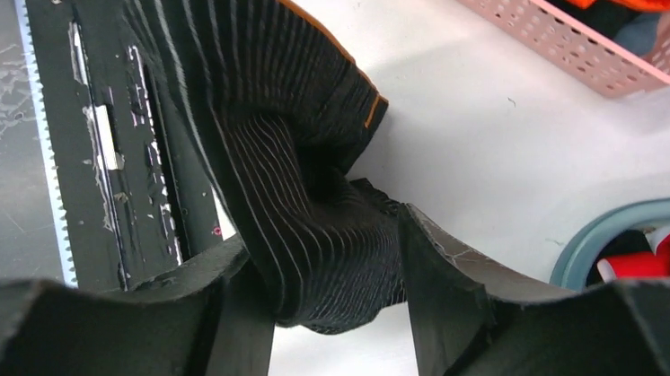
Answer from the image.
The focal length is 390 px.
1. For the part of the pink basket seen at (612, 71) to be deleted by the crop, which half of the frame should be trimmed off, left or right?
Right
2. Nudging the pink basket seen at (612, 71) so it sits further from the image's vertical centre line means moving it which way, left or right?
Right
